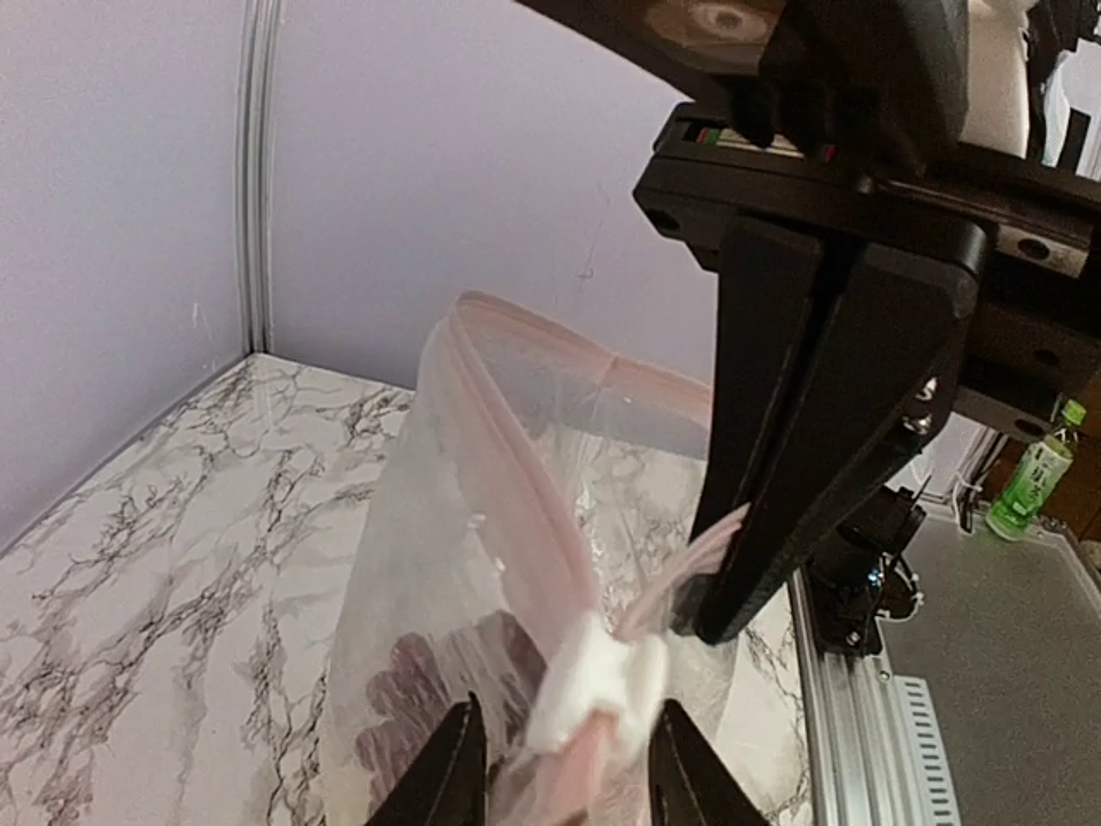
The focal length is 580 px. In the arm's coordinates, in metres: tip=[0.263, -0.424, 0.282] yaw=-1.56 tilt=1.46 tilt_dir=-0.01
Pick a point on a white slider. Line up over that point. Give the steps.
White slider: at (594, 687)
Where the gripper would land: (566, 726)
Error right in the image ≈ 0.002 m
Error up in the image ≈ -0.001 m
Image right, in the arm's axes = (cos(yaw), sin(yaw)) = (cos(-1.56), sin(-1.56)) = (0.011, -1.000)
Image up, in the arm's axes = (-sin(yaw), cos(yaw)) = (1.000, 0.011)
Move = error right × image right + error up × image up = 0.002 × (0.011, -1.000) + (-0.001) × (1.000, 0.011) = (-0.001, -0.002) m
Goal = tip + move = (0.263, -0.424) + (-0.001, -0.002) = (0.262, -0.426) m
Length of the move = √((-0.001)² + (-0.002)²) = 0.002 m
Lined up to begin with (within 0.02 m)? 0.002 < 0.02, so yes
